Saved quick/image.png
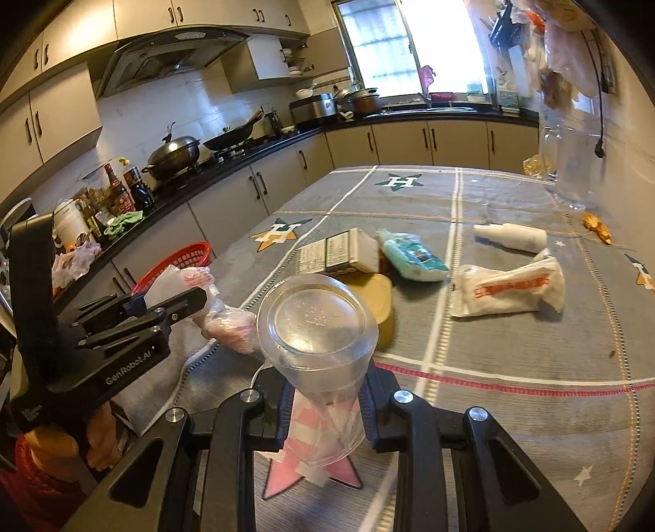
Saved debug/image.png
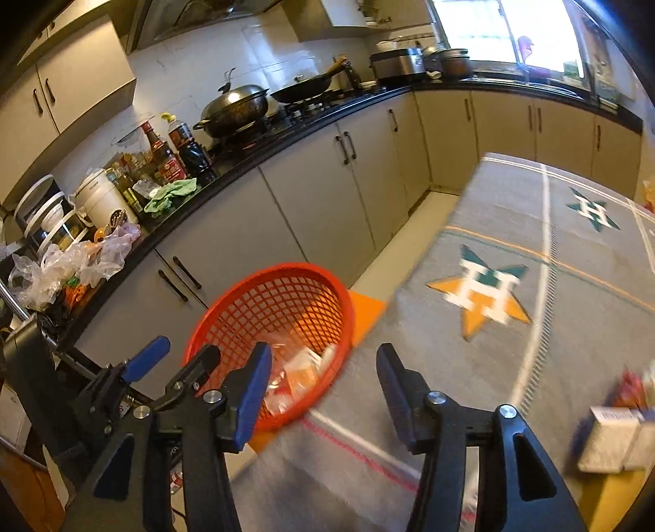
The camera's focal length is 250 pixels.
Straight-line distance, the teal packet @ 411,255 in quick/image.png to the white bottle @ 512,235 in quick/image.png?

approx 13.9 cm

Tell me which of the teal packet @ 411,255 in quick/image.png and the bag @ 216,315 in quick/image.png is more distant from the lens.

I'd go with the teal packet.

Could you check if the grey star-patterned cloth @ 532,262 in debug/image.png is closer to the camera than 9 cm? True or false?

false

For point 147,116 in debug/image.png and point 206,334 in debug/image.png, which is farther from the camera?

My answer is point 147,116 in debug/image.png.

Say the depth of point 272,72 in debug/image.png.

Somewhere near 103.5 cm.

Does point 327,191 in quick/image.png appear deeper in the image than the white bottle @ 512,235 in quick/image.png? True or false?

true

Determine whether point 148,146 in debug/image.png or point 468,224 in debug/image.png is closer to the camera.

Closer: point 468,224 in debug/image.png

